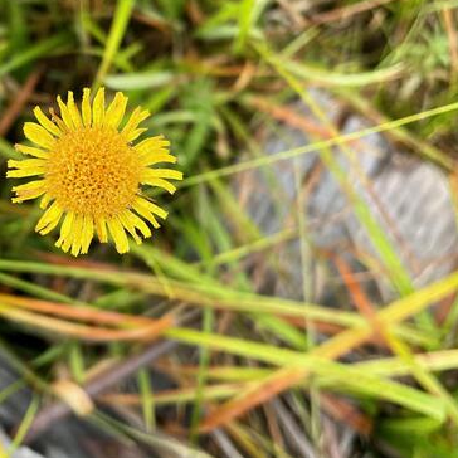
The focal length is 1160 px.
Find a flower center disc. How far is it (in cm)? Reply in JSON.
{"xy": [93, 173], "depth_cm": 21.7}
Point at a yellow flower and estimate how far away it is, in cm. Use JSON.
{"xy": [93, 173], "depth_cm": 21.7}
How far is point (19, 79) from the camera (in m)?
0.339
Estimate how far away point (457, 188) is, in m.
0.321
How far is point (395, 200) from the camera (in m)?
0.332
